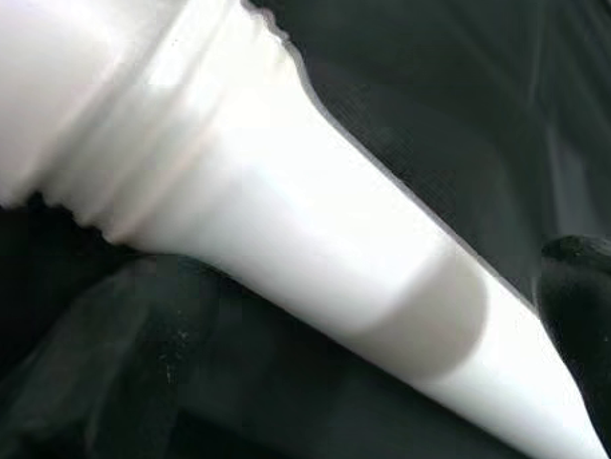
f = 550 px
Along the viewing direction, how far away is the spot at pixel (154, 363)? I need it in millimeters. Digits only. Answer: 72
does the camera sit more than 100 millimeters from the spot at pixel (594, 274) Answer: no
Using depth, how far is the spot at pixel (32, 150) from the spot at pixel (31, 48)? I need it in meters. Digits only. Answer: 0.013
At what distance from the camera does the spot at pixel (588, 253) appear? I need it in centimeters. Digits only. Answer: 8.3
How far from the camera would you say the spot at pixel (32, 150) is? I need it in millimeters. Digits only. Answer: 71
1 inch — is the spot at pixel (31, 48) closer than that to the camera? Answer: no
